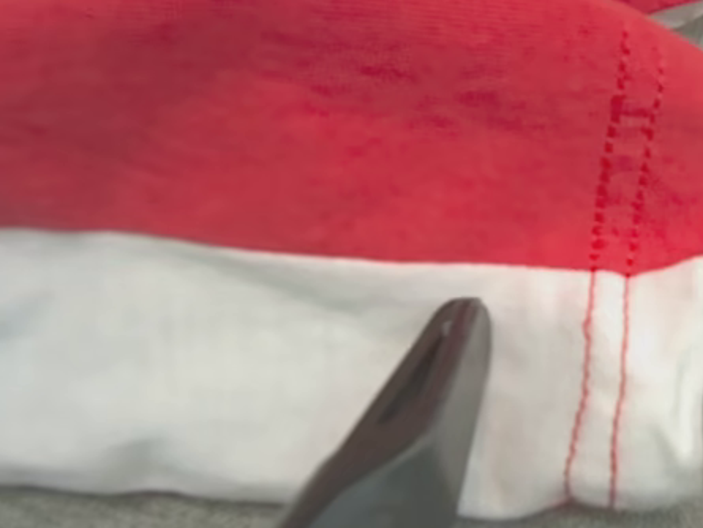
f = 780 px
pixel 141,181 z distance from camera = 12.0 centimeters
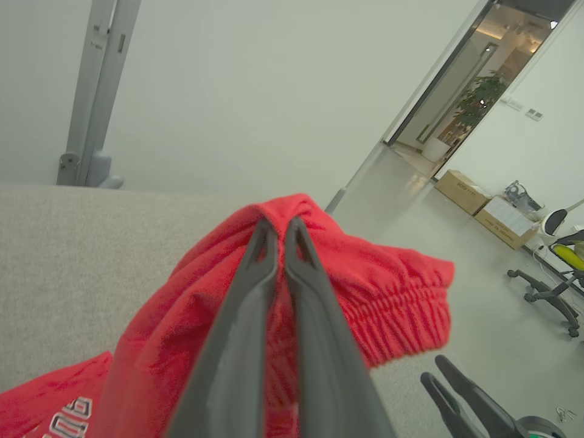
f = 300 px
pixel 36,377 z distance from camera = 18.0 centimeters
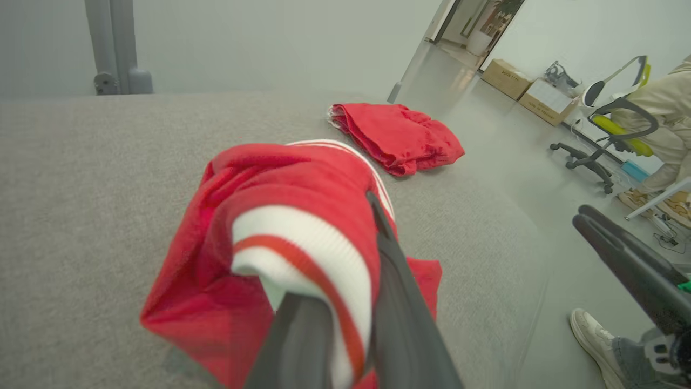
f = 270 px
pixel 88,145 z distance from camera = 18.9 centimeters
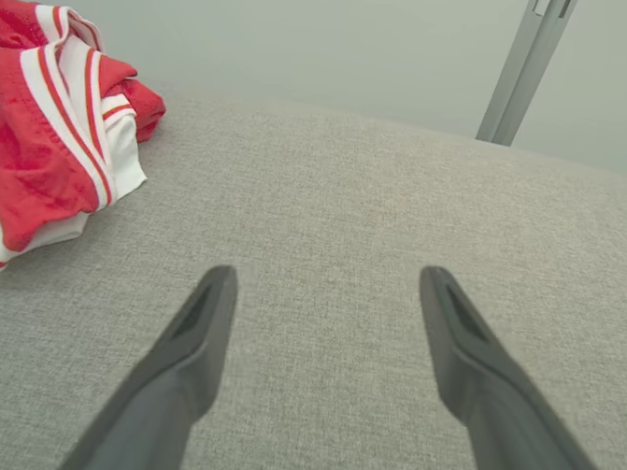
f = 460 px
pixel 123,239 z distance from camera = 24.0 centimeters
